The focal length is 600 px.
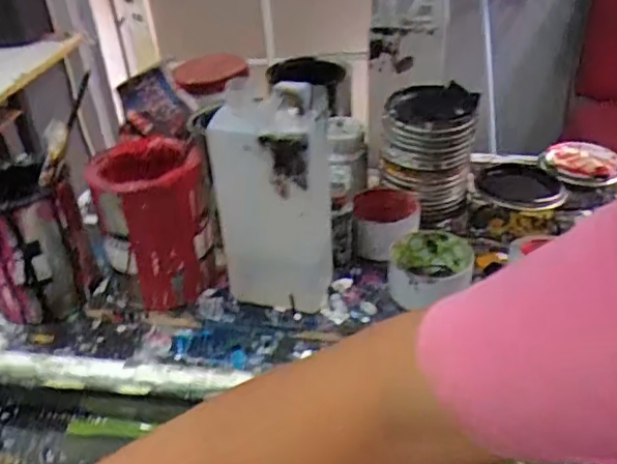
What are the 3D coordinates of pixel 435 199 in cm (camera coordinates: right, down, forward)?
(14.8, -3.8, 70.0)

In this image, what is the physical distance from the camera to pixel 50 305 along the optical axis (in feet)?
2.042

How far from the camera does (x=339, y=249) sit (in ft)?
2.071

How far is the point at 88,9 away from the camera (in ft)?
6.215

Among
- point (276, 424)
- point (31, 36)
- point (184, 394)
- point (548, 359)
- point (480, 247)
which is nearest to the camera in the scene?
point (548, 359)

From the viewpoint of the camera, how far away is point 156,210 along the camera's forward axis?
553mm

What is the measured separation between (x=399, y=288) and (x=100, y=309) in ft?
1.018

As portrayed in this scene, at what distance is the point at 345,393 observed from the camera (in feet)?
0.965

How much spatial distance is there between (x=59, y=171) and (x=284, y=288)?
24.8cm

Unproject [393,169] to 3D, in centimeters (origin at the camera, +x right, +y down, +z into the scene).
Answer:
(10.0, -7.3, 69.9)

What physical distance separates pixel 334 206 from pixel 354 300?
9.8 cm

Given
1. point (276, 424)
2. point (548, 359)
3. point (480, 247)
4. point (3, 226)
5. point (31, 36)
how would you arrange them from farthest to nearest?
point (31, 36) > point (480, 247) > point (3, 226) > point (276, 424) > point (548, 359)

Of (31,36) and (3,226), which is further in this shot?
(31,36)

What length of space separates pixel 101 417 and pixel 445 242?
369 mm

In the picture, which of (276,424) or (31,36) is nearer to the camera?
(276,424)

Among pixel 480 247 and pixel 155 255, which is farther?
pixel 480 247

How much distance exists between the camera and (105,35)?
2047 mm

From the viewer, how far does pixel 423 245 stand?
0.628 m

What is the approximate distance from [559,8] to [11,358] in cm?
207.0

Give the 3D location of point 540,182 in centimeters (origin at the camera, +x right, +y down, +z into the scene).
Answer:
(30.0, -6.3, 77.2)

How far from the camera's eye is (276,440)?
299 millimetres

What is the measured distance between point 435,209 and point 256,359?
281 mm

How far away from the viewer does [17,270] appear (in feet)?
1.957
